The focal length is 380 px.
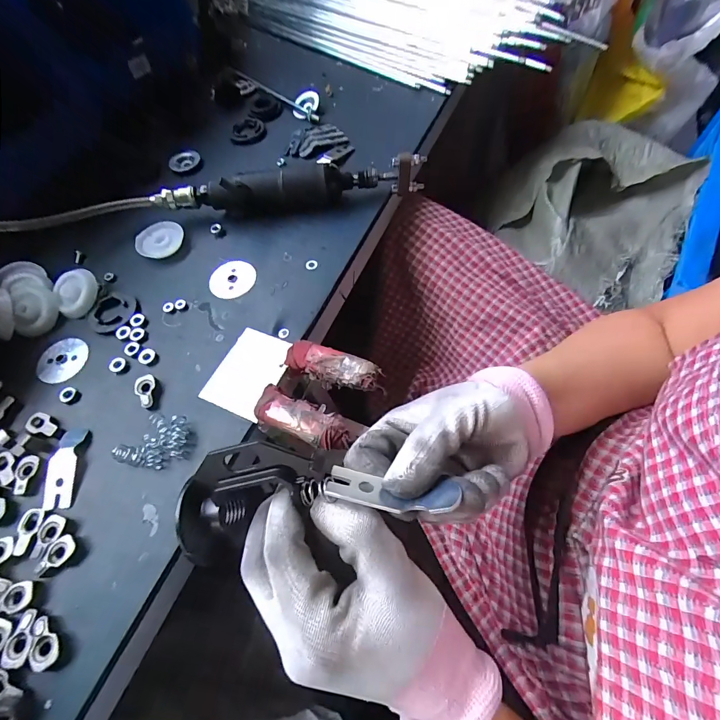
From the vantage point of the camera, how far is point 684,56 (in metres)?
0.60

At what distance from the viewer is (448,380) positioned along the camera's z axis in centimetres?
46.8

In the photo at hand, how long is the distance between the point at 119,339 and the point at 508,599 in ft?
1.30

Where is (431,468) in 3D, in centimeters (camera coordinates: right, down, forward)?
(3.5, 5.3, 18.2)

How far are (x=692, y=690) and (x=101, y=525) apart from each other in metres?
0.34

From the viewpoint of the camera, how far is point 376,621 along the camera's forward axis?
16.6 centimetres

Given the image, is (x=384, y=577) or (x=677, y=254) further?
(x=677, y=254)

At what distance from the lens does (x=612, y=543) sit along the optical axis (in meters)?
0.20

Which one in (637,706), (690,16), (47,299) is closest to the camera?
(637,706)

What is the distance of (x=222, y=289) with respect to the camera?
14.57 inches

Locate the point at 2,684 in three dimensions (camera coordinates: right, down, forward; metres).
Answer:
(-0.213, 0.193, 0.223)

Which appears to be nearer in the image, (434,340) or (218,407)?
(218,407)

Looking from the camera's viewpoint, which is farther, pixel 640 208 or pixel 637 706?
pixel 640 208

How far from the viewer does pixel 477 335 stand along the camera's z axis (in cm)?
42.6

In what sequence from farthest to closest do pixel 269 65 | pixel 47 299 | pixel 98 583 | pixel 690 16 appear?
pixel 690 16, pixel 269 65, pixel 47 299, pixel 98 583

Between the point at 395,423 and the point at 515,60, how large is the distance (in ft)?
1.80

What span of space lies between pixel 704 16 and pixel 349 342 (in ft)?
2.96

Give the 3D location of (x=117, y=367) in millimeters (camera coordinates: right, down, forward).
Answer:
(-216, 6, 334)

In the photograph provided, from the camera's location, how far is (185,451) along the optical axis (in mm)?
294

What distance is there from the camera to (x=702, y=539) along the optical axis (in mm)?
180

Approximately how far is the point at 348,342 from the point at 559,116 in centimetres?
59.0

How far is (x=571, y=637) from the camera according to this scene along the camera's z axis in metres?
0.24

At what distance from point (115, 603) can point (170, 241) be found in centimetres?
32.5
